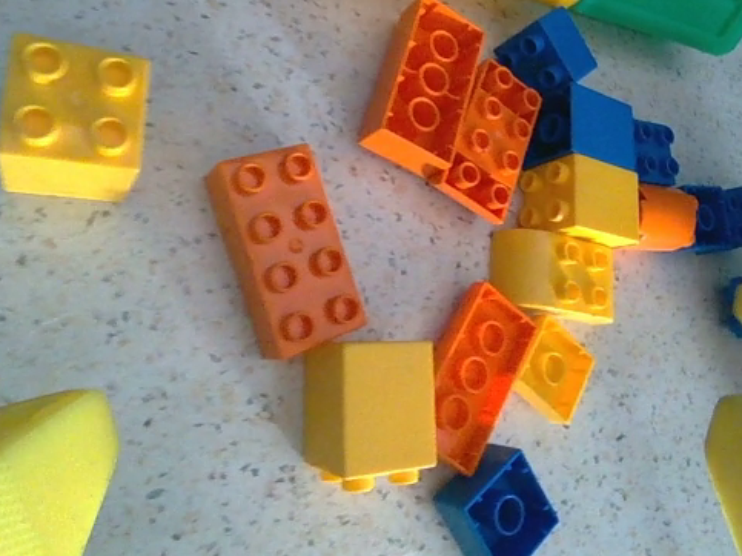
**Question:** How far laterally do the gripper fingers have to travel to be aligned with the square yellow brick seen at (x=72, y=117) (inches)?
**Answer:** Looks like 3.3 inches left.

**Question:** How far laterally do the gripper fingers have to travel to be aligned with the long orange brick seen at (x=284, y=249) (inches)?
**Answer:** Looks like 1.5 inches left.

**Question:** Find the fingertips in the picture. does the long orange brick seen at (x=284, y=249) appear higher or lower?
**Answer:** The long orange brick seen at (x=284, y=249) is higher in the picture.

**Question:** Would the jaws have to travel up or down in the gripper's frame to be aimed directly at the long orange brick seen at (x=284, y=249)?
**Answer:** Move down.

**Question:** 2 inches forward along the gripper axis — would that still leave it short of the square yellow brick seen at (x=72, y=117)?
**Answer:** yes

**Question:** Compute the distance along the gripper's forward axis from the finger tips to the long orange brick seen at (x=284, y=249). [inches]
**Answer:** 3.6 inches along the approach axis.

